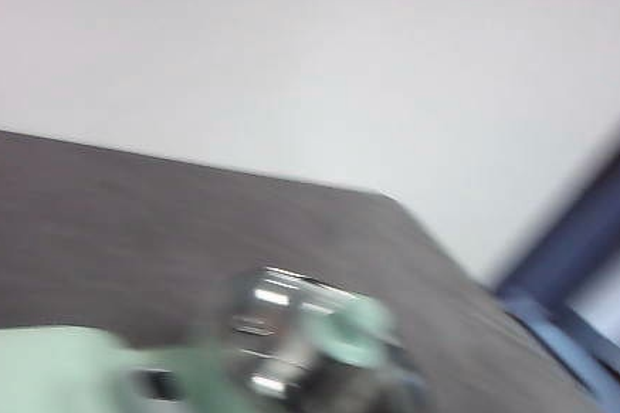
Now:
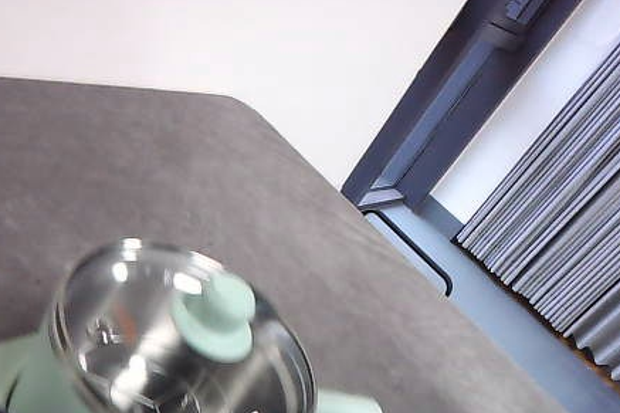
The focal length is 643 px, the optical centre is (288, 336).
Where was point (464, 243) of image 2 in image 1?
[615, 365]
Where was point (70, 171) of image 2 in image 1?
[234, 235]
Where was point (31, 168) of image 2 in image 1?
[204, 229]
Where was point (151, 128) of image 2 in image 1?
[306, 210]
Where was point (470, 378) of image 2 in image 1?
out of view
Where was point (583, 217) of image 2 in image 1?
out of view
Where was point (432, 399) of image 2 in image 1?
out of view
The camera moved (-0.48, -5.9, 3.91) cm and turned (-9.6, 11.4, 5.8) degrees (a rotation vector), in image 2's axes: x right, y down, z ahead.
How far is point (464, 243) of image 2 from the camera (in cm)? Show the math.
In image 1: (615, 365)
Lens distortion: small
Without the rotation = (615, 365) rotated by (9.6, -11.4, -5.8) degrees = (465, 234)
Shift in y = 234 − 243 = -9 px, too small to triangulate
Estimated depth ≈ 358.4 cm
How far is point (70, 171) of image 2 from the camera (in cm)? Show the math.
In image 1: (234, 235)
Lens distortion: small
Without the rotation = (234, 235) rotated by (9.6, -11.4, -5.8) degrees = (79, 127)
Shift in y = 127 − 171 = -44 px
Pixels from centre = 127 − 336 = -209 px
Depth = (focal length × move down − pixels from centre × move ahead) ÷ shift = (643 × (-5.9) − (-209) × 3.91) ÷ (-44) = (-3793.7 − (-817.19)) ÷ (-44) = -2976.51 ÷ (-44) = 67.6 cm
